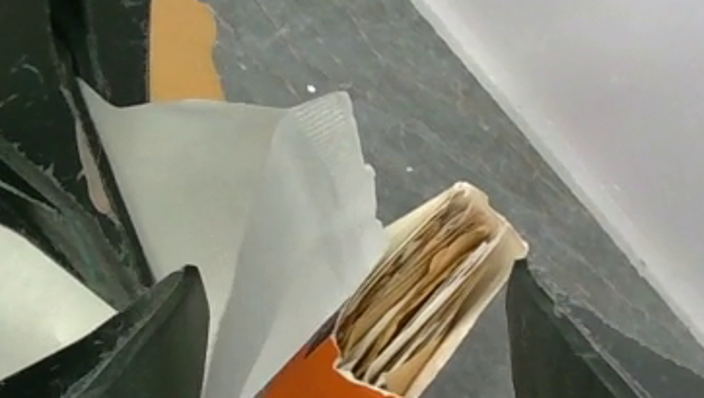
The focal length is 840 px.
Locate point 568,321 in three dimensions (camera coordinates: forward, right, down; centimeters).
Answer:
(11.1, 2.9, 1.6)

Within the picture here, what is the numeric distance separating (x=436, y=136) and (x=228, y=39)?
0.594ft

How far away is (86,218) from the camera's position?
0.148 m

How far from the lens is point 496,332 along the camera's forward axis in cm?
60.8

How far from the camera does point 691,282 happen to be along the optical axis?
688 millimetres

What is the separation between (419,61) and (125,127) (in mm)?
586

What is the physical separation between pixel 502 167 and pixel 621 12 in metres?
0.152

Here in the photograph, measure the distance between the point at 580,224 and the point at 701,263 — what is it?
101mm

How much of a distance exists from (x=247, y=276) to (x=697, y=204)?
0.583 metres

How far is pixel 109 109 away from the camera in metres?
0.139

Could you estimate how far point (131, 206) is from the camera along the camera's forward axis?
0.154 m

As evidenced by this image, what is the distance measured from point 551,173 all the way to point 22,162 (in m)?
0.618

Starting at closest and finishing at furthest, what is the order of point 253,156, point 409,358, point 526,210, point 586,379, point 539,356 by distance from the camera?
1. point 586,379
2. point 539,356
3. point 253,156
4. point 409,358
5. point 526,210

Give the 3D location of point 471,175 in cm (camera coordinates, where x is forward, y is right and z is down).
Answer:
(67.2, 9.6, -1.9)

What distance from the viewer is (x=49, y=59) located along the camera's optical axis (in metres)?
0.121

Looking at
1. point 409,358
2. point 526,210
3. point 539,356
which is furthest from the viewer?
point 526,210

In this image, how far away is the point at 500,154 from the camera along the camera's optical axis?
2.282 feet

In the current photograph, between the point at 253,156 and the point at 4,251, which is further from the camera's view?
the point at 4,251

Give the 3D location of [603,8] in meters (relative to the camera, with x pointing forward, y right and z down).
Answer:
(0.648, 0.196, -0.148)

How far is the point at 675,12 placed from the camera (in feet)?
1.997

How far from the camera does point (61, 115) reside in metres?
0.129

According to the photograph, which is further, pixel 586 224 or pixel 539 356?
pixel 586 224

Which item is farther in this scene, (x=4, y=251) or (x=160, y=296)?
(x=4, y=251)
